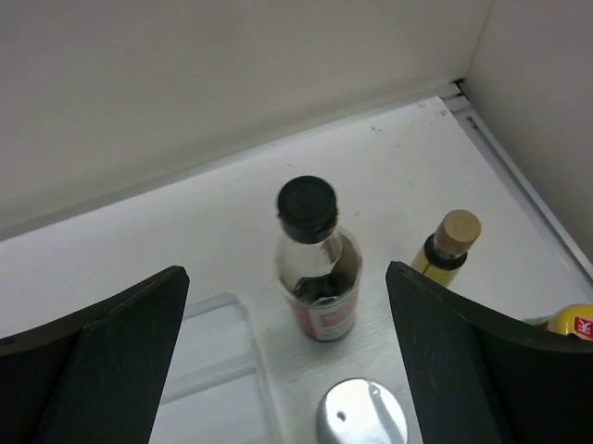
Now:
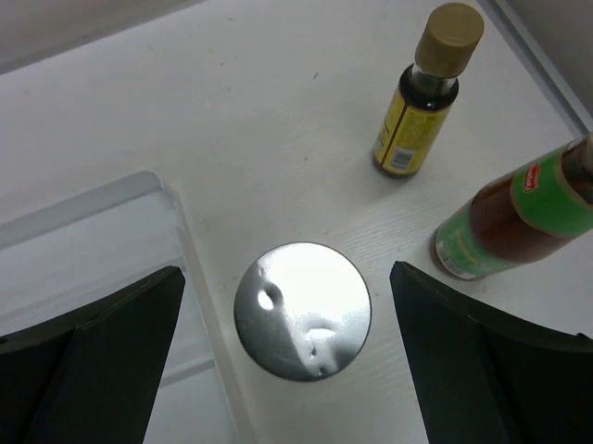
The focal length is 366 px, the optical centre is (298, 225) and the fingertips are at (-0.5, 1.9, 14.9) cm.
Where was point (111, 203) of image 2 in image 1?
[197, 311]
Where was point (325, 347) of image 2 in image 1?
out of view
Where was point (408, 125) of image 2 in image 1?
[430, 275]
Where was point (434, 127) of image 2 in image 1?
[449, 277]
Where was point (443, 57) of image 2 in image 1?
[453, 244]
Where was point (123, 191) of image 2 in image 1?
[208, 304]
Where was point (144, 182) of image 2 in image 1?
[223, 298]
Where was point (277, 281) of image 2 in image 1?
[344, 407]
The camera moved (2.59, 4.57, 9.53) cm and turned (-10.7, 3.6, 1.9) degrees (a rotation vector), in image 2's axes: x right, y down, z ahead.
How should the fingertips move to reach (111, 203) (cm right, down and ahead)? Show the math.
In image 1: (197, 311)
Lens distortion: small
With the camera's turn undone = (197, 311) rotated by (10.7, -3.6, -1.9) degrees = (177, 246)
Shift in x = 177 - 111 = 66 px
Pixels from centre = 177 - 298 = -121 px
Depth = (focal length * move right - pixels from centre * move ahead) / shift = (366 * 2.59 - (-121) * 9.53) / 66 = (947.94 - (-1153.13)) / 66 = 2101.07 / 66 = 31.8 cm
Right of the camera: about -16.4 cm
Down from the camera: about -2.0 cm
From the fingertips = (right, down, depth) - fingertips = (-16.4, -2.0, 31.8) - (-0.5, 1.9, 14.9) = (-15.9, -3.9, 16.9) cm
Between the fingers? no
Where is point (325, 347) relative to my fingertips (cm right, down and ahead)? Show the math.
In image 1: out of view, so can't triangulate
Depth by eye: about 14.3 cm
Right of the camera = (x - centre x) * depth / focal length = (325 - 298) * 14.3 / 366 = 1.1 cm
Down from the camera = (y - centre y) * depth / focal length = (347 - 225) * 14.3 / 366 = 4.8 cm
From the fingertips = (right, down, depth) - fingertips = (1.1, 4.8, 14.3) - (-0.5, 1.9, 14.9) = (1.6, 2.9, -0.6) cm
Between the fingers? maybe
